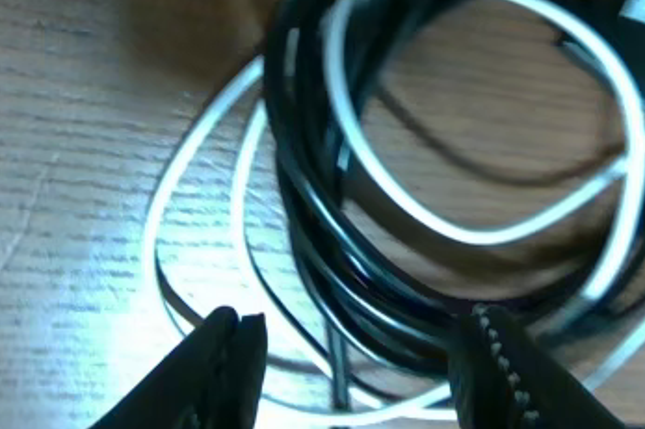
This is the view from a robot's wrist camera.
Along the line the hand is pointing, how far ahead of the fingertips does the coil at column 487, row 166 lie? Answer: 6.1 cm
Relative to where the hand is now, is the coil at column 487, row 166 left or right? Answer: Right
